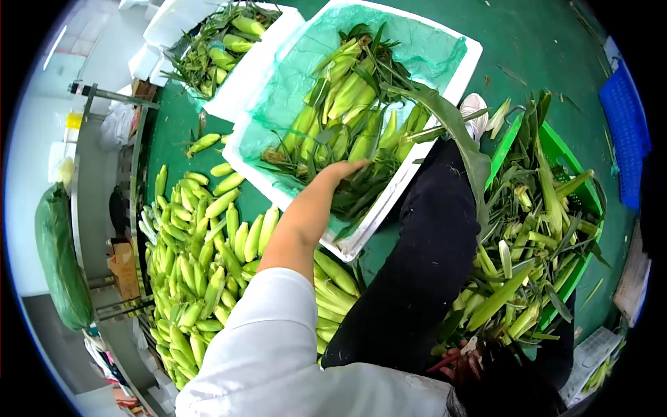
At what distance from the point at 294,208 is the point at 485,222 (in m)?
0.345

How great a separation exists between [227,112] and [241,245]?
1.806ft

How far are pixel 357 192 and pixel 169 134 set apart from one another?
4.712 ft

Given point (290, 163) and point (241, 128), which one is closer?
point (241, 128)

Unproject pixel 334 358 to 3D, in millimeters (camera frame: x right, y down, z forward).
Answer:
(8, 295, 332)

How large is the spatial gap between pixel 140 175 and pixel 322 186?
7.455 ft

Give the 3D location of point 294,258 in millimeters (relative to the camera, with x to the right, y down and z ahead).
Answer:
(-51, 75, 295)

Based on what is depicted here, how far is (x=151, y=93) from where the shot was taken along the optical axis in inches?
50.59

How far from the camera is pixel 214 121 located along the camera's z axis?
98.4 cm

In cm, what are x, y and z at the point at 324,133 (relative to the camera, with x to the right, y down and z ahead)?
(-2.0, -23.1, 66.5)

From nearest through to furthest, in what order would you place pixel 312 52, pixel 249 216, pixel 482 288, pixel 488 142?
pixel 482 288 < pixel 312 52 < pixel 488 142 < pixel 249 216

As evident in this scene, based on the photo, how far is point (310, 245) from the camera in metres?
0.340

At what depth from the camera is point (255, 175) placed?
0.494 meters

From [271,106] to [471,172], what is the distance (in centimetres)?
51.9

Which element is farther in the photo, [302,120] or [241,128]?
[302,120]

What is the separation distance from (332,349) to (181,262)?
82.8 cm

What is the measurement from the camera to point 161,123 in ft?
3.952

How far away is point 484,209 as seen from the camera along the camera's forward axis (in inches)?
12.16

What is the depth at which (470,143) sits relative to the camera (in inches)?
12.15

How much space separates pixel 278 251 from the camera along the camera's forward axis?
28.6 centimetres

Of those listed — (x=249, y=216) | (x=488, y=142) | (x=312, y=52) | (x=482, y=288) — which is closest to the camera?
(x=482, y=288)

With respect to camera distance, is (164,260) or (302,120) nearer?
(302,120)

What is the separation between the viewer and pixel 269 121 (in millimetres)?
572
